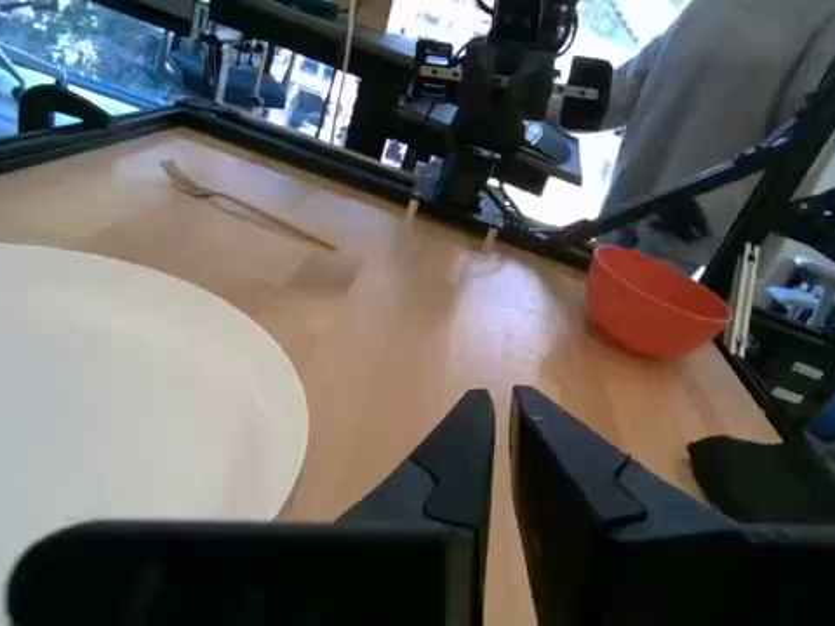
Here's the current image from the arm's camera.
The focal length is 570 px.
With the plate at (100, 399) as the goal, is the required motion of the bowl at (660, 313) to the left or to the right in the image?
Left

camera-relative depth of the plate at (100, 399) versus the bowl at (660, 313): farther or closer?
Closer

